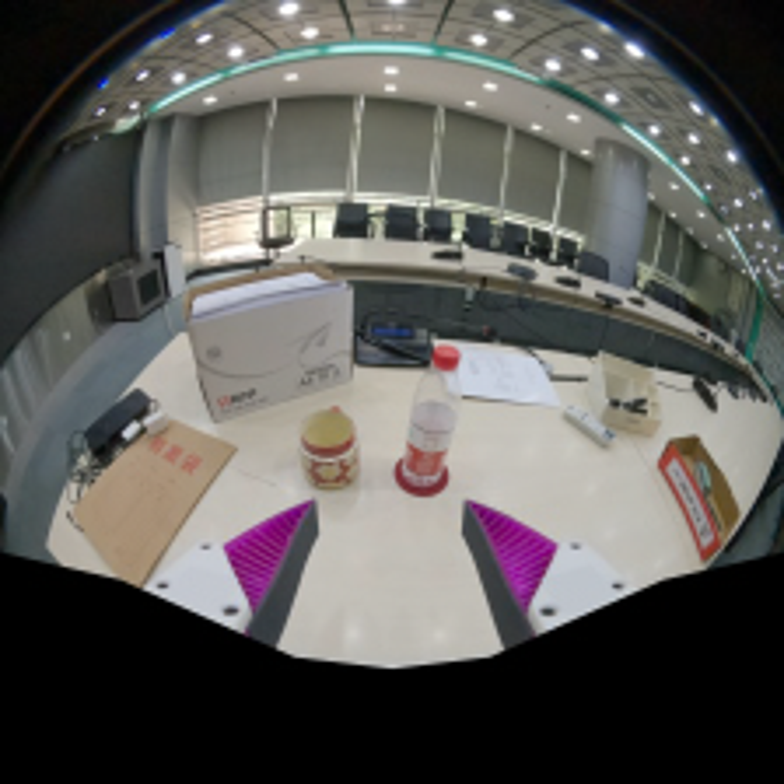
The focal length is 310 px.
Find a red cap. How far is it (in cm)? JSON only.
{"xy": [446, 358], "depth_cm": 33.3}
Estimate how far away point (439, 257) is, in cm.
188.2
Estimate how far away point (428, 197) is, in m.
4.452
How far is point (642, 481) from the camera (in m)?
0.477
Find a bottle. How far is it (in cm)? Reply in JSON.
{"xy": [435, 397], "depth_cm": 35.8}
